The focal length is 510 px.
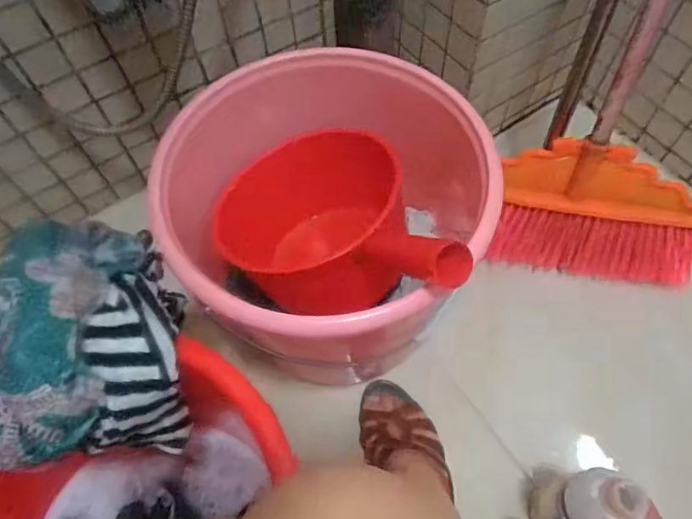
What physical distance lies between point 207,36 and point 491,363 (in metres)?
0.573

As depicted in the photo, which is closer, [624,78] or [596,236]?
[624,78]

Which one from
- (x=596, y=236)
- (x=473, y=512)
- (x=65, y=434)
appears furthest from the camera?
(x=596, y=236)

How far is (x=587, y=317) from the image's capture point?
672 mm

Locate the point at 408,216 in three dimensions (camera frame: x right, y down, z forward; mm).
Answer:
(77, -53, 635)

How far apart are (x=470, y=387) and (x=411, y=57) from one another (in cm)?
47.1

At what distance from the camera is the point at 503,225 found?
2.227 feet

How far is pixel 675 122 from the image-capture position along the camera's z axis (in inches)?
29.94

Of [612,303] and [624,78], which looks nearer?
[624,78]

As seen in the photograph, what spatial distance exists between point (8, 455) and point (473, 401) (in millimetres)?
497

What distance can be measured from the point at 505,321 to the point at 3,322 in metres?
0.553

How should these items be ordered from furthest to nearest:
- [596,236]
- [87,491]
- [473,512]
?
[596,236] > [473,512] > [87,491]

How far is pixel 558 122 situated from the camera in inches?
25.20

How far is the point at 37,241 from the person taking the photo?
35.5cm

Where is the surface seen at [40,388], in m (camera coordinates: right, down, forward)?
(-0.186, 0.078, 0.312)

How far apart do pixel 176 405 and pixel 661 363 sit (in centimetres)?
57.4

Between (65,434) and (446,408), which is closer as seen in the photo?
(65,434)

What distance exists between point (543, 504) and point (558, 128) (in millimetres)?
444

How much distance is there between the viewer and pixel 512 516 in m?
0.597

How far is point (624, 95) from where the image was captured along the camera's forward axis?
21.78 inches

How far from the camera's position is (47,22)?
22.85 inches

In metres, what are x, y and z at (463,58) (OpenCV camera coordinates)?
(0.150, -0.257, 0.657)

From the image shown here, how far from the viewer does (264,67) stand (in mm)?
531
